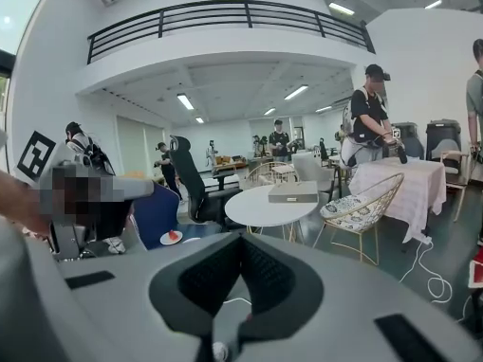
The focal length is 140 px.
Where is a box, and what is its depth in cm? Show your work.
Location: (293, 193)
Edge pixels: (269, 192), (318, 192)
Span in pixels = 318 − 269 = 49 px
Real span ≈ 23.6 cm
Depth = focal length × real span / span in pixels = 140 × 23.6 / 49 = 67.4 cm
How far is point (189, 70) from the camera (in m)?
2.52
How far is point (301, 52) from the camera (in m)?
1.95
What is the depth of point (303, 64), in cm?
275.3
